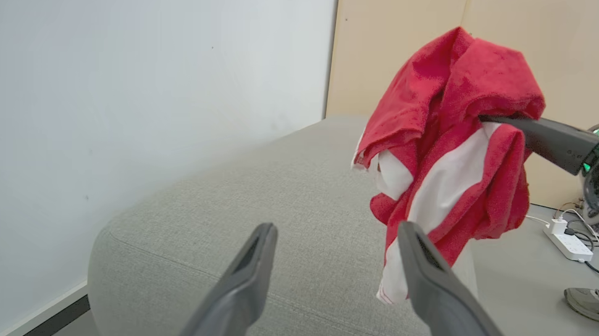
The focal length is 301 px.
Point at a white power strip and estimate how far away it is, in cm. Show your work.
Position in the image: (567, 241)
Opposite edges: (550, 221), (584, 262)
Size in the image = sqrt((584 - 550)^2 + (262 - 221)^2) = 53 px
True size ≈ 18.5 cm
Depth = focal length * true size / size in the image = 301 * 18.5 / 53 = 105.1 cm
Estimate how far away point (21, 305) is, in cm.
53.2
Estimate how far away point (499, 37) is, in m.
1.180
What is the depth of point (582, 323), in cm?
78.2
